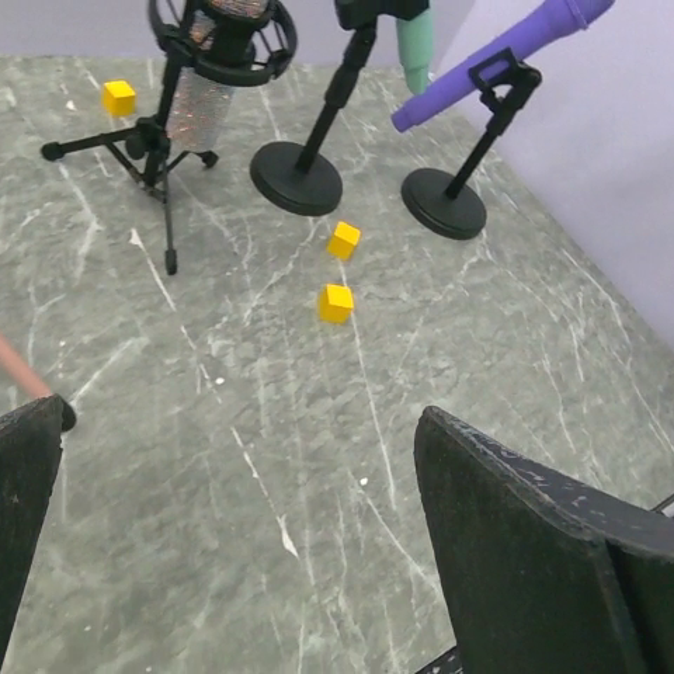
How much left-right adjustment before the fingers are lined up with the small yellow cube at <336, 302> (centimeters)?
7.2 cm right
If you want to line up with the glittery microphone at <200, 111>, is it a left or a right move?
Left
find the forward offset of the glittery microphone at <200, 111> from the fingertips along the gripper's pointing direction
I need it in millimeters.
316 mm
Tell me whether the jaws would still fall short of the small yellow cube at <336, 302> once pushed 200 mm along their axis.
Yes
